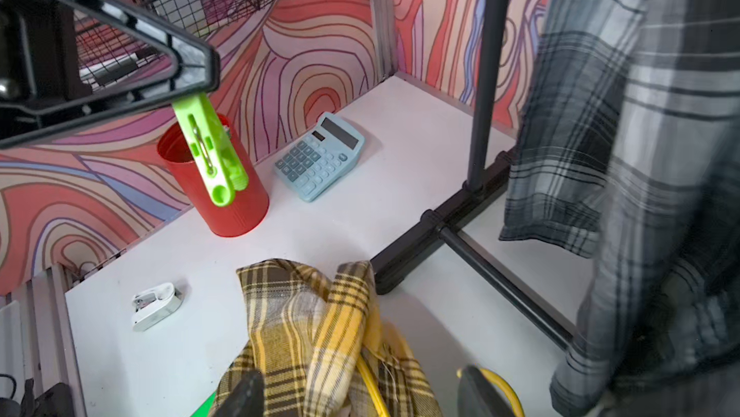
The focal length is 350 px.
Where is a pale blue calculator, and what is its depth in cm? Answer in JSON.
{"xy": [320, 156], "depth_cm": 61.1}
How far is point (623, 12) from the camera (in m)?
0.26
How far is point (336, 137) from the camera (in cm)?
62.4
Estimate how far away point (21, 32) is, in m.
0.12
